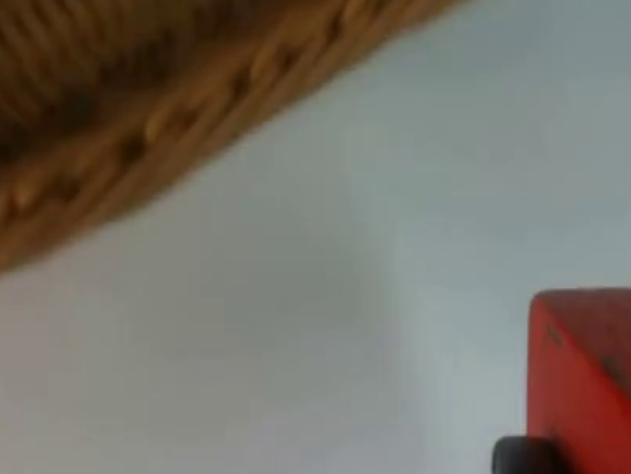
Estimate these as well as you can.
- Is it the case that the spot at pixel [103, 196] is closer to the camera than the spot at pixel [334, 429]? Answer yes or no.
= yes
- Which has the larger distance to the camera, the spot at pixel [29, 237] or the spot at pixel [81, 73]?
= spot at pixel [81, 73]
- How far is the spot at pixel [81, 73] to the spot at pixel [103, 196], in centimetres? Roughly is fine. Number only.
= 6
- Give me the depth of the spot at pixel [162, 396]. Answer in centimetres. Roughly is fine. Number only.
= 25
